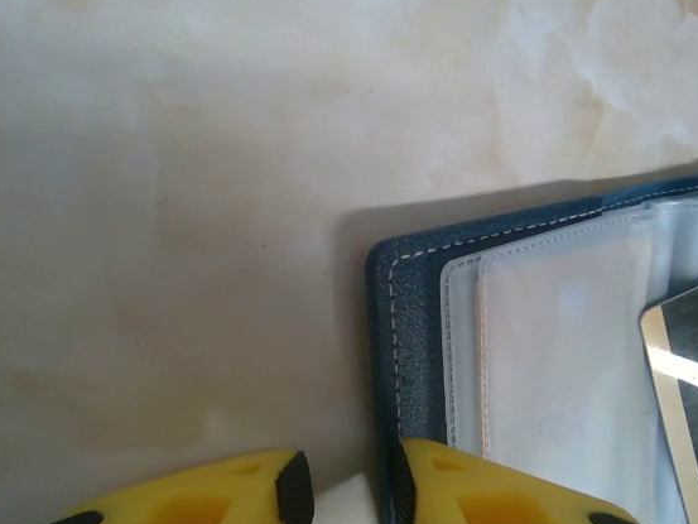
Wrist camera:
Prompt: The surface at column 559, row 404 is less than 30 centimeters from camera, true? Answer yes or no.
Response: Yes

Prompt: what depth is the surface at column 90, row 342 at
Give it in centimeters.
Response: Roughly 7.0 centimeters

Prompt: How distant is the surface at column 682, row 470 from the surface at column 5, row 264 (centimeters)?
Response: Roughly 15.7 centimeters

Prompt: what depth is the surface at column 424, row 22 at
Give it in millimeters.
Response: Roughly 87 millimeters

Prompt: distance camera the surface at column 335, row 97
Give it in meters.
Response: Roughly 0.082 meters

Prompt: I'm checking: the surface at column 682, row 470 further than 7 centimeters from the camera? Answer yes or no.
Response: Yes

